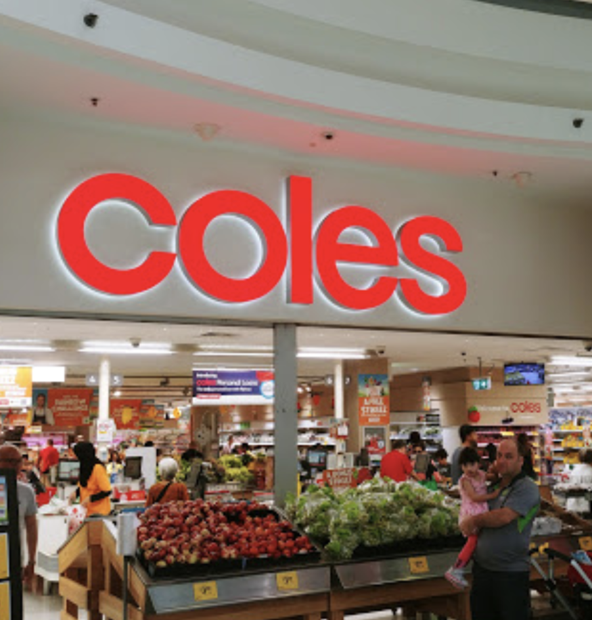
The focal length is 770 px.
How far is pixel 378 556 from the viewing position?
5.59 metres

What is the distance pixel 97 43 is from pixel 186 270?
2.09 metres

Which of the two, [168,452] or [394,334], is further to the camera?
[168,452]

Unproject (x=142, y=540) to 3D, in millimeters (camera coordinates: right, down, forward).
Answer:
(-1039, 1561, 5196)

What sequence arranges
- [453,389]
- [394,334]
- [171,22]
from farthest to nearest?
[453,389], [394,334], [171,22]

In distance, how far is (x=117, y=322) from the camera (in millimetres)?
7050

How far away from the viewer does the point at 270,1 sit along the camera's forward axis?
630 cm

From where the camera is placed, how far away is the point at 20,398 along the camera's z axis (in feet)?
43.7

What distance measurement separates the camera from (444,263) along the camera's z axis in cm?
798

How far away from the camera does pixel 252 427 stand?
79.3ft

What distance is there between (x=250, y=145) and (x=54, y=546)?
5.13 meters

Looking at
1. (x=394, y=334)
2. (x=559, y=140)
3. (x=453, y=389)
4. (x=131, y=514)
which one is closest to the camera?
(x=131, y=514)

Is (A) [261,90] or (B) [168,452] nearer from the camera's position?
(A) [261,90]

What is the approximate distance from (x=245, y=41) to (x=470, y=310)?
3.65 meters

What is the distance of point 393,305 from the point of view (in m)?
7.71

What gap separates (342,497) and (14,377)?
891 cm

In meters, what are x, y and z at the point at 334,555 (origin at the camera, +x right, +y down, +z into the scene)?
(0.28, 1.75, 5.48)

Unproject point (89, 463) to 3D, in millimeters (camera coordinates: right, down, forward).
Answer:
(-2161, 1602, 8023)

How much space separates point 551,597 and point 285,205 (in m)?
4.22

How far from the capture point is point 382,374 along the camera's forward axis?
1525 centimetres

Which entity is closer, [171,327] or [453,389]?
[171,327]

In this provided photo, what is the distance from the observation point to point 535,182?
8292mm

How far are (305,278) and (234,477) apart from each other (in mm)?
5511
